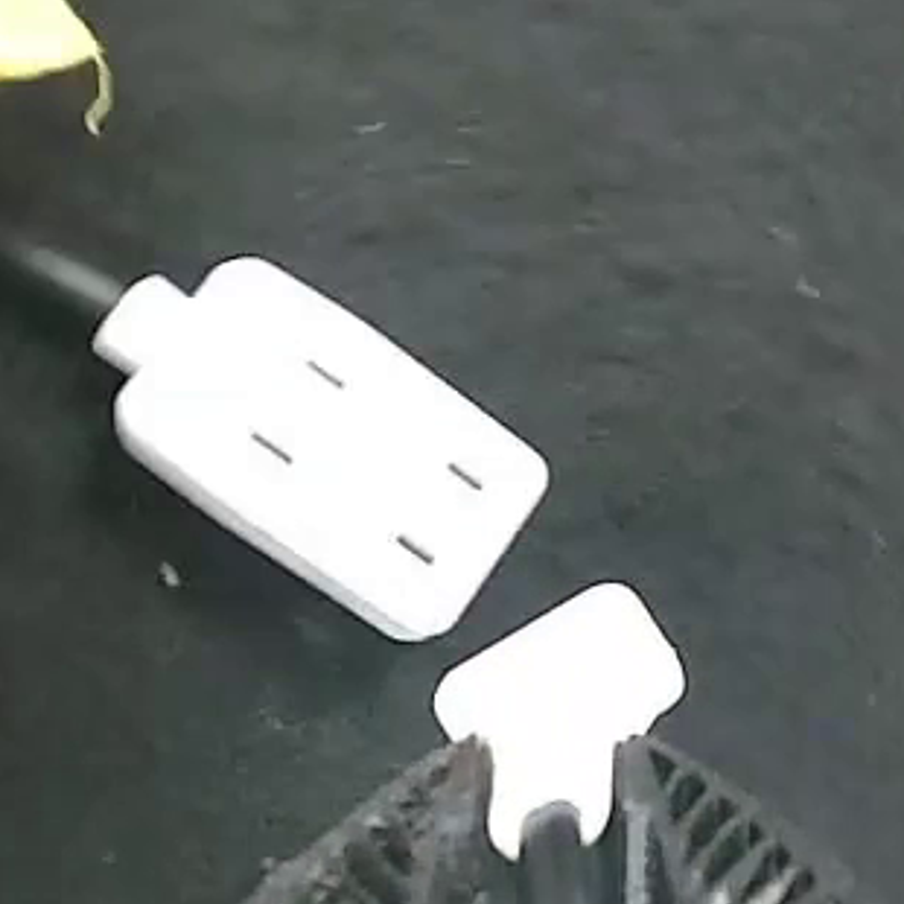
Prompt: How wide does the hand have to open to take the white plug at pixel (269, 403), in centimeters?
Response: Roughly 3.1 centimeters

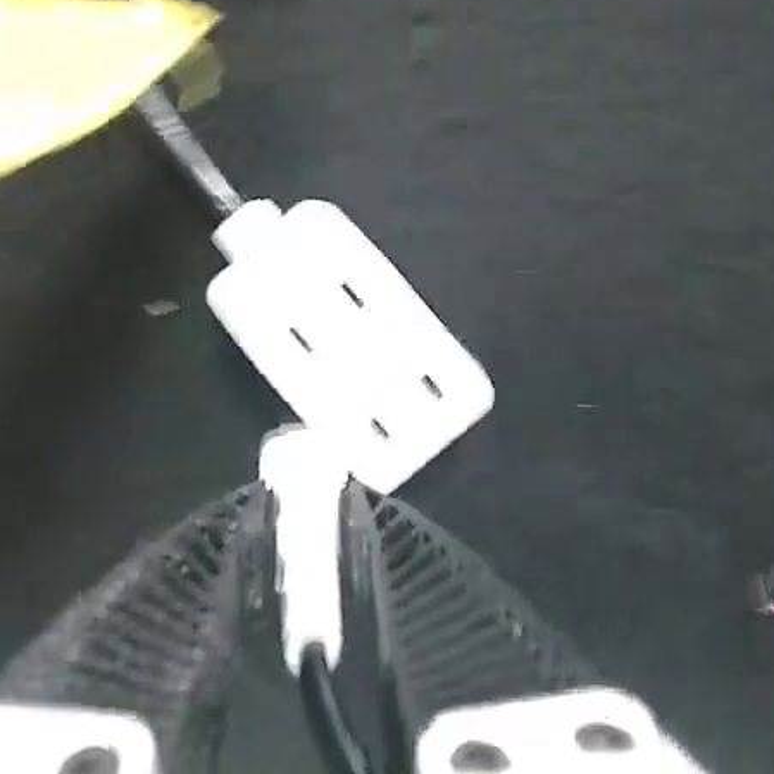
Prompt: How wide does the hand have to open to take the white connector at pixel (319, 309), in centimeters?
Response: Roughly 3.1 centimeters

